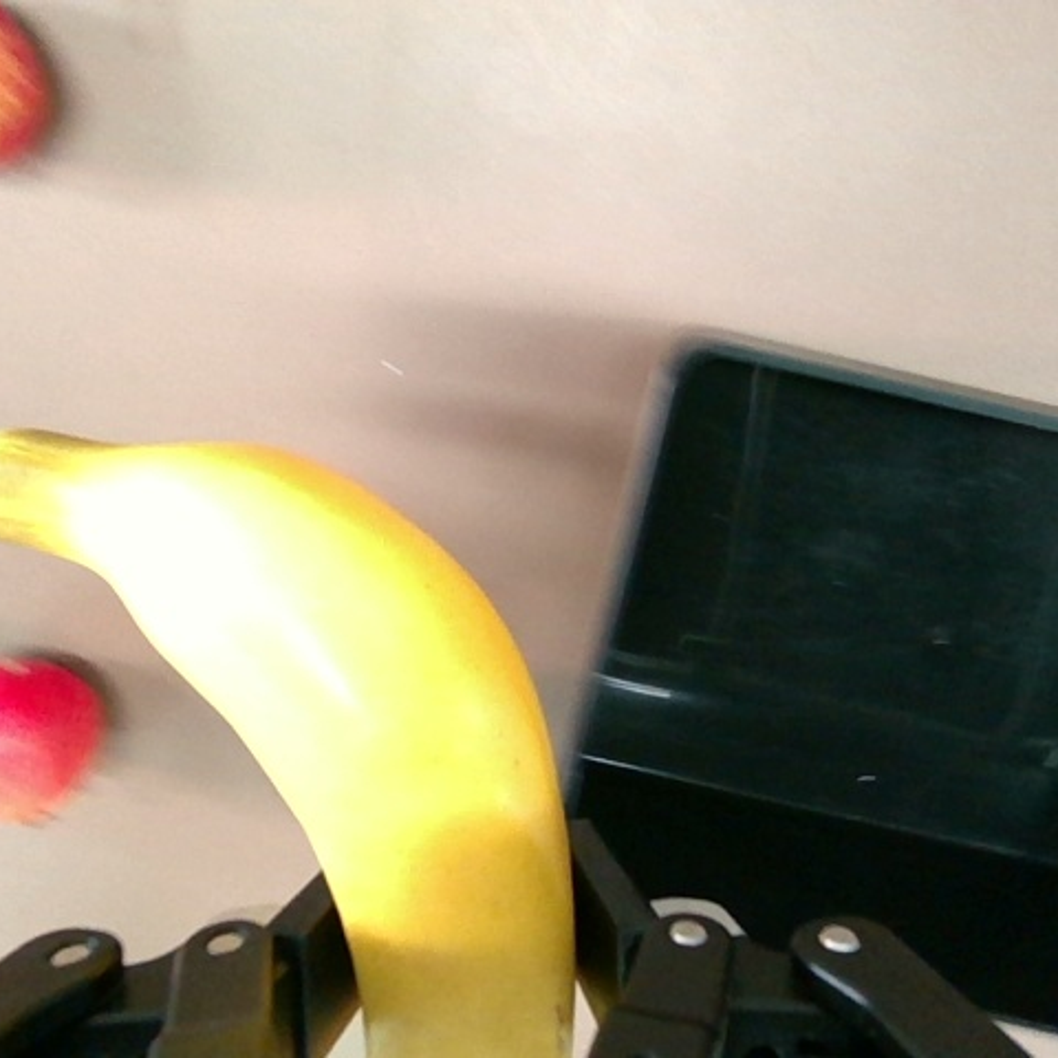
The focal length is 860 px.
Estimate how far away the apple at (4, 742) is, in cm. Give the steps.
Actual size ≈ 7.8 cm
Edges: (4, 657), (4, 821)
Size in pixels = 821 − 657 = 164 px
Distance from the camera = focal length × actual size ÷ size in pixels = 860 × 7.8 ÷ 164 = 40.9 cm
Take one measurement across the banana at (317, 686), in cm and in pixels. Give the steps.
Actual size ≈ 10.7 cm
Edges: (129, 446), (571, 1009)
Size in pixels = √((571 − 129)² + (1009 − 446)²) = 716 px
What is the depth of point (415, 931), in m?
0.118
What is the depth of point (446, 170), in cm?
33.8
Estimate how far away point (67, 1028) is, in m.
0.104
